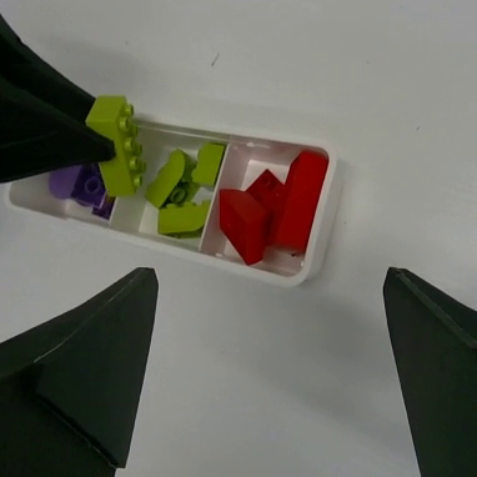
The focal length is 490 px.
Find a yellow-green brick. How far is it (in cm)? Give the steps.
Pixel: (110, 118)
Endpoints: (105, 96), (126, 195)
Apparent size = √((126 − 105)² + (195 − 96)²) = 101 px
Actual size ≈ 6.9 cm
Depth = focal length × actual size / apparent size = 490 × 6.9 / 101 = 33.5 cm
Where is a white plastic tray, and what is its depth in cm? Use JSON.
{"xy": [251, 155], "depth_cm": 37.8}
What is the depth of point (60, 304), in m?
0.44
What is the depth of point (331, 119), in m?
0.39
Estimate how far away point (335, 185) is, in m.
0.37
